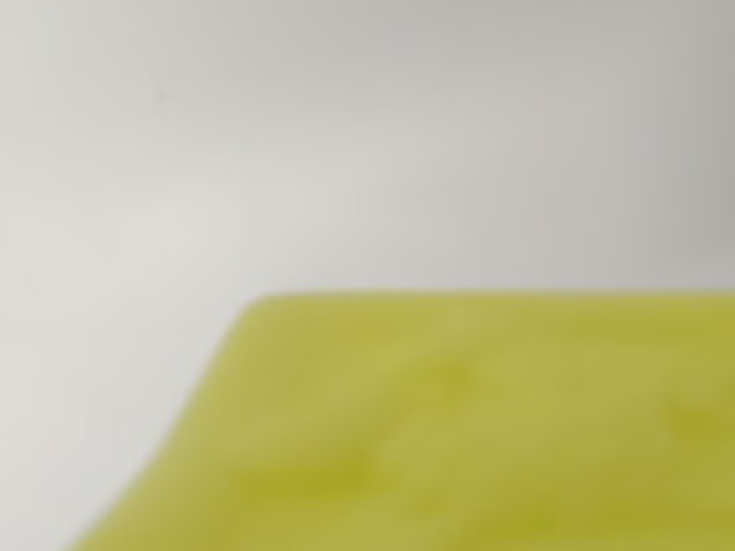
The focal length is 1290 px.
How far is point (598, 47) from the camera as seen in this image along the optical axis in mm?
188

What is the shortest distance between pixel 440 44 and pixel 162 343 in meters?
0.065

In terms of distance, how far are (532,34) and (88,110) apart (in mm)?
68

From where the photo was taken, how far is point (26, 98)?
0.204 meters

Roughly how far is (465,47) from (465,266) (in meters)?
0.034

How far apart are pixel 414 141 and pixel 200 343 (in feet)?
0.157

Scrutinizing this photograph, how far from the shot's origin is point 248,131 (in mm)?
200

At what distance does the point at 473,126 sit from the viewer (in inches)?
7.64

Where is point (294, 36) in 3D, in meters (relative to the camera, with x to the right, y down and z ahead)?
(-0.010, -0.035, 0.194)

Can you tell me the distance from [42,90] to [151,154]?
0.059 feet

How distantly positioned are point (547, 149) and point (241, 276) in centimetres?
5.2

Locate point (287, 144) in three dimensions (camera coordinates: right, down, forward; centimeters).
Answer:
(-1.2, -2.0, 19.9)

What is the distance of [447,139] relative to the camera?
0.195 metres

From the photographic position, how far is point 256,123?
199 millimetres

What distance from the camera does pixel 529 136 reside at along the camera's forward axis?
0.193m

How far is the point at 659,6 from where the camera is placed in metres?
0.185

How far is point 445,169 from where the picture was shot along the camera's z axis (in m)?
0.197

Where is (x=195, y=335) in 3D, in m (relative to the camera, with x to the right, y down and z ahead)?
(-0.027, 0.009, 0.211)
